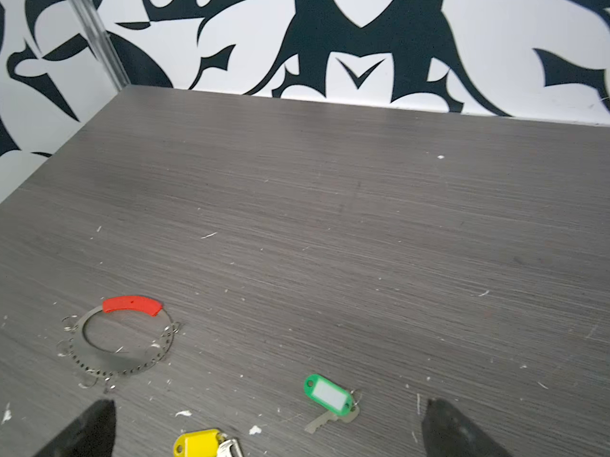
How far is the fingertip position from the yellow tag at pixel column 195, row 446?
25.6 centimeters
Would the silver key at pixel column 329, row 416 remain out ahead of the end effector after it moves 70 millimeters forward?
yes
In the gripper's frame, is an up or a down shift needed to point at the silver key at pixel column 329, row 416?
down
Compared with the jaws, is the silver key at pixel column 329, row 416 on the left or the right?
right
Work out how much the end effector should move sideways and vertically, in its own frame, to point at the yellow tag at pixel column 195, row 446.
left by 6.8 centimeters, down by 21.5 centimeters
